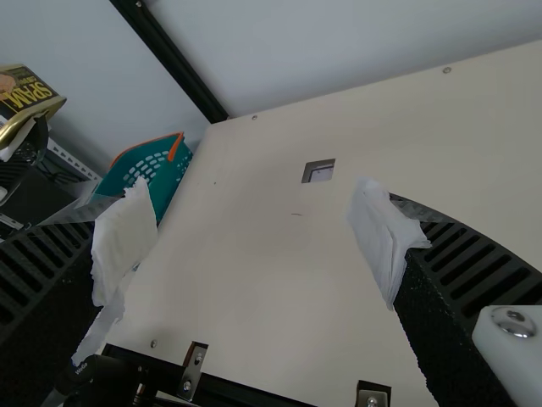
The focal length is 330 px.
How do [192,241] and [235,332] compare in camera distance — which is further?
[192,241]

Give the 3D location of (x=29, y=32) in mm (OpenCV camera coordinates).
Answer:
(-652, -458, 884)

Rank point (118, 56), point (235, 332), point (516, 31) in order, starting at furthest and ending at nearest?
point (118, 56), point (516, 31), point (235, 332)

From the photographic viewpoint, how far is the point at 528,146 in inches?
18.15

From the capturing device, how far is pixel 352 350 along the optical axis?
42.2cm

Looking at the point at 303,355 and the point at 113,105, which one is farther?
the point at 113,105

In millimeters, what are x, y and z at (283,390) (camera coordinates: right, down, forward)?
(15, 247, 436)

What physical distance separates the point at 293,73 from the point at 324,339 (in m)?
0.581

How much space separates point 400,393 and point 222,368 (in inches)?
10.05

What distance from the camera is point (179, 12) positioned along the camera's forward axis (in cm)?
71.3

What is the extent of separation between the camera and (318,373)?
1.402ft

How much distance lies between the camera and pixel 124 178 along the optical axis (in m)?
0.998

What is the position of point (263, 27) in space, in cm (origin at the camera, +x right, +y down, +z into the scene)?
(-1.7, -36.8, 69.3)

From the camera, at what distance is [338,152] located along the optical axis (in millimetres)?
636

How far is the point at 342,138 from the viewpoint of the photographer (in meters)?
0.650

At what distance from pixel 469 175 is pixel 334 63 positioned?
386 millimetres

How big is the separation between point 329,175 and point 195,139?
1.997ft

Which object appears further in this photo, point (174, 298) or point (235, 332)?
point (174, 298)

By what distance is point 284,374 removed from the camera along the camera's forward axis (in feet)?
1.467

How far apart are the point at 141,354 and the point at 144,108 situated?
28.44 inches

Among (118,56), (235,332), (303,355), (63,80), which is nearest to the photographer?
(303,355)

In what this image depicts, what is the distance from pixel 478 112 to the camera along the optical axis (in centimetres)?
53.2

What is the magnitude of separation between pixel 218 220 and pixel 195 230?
6.3 centimetres
